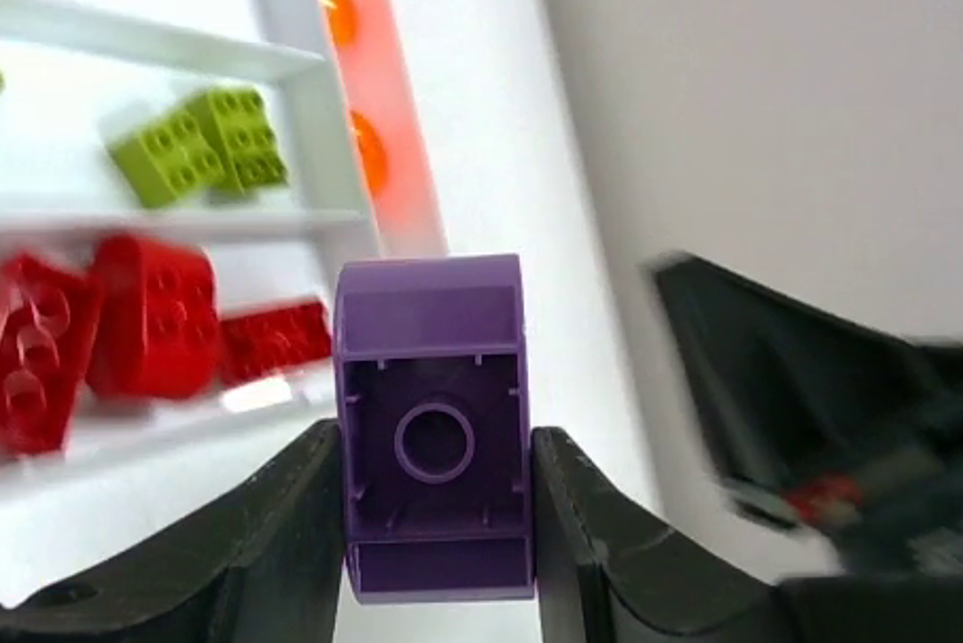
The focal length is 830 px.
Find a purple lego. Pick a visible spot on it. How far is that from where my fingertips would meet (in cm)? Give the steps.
Where the fingertips would meet: at (453, 442), depth ≈ 14.9 cm
Purple lego: at (431, 380), depth ≈ 14.1 cm
Ahead = object depth − fingertip depth = 14.1 − 14.9 = -0.8 cm
Right of the fingertips ≈ -0.3 cm
Down from the fingertips ≈ -1.1 cm
Straight-line distance = √(ahead² + right² + down²) = √((-0.8)² + (-0.3)² + (-1.1)²) = 1.4 cm
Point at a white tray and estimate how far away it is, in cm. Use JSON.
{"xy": [96, 51], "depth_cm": 33.0}
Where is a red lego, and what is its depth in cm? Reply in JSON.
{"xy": [30, 340], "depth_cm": 26.9}
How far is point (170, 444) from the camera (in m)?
0.333
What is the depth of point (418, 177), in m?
0.454
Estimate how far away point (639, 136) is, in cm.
75.6
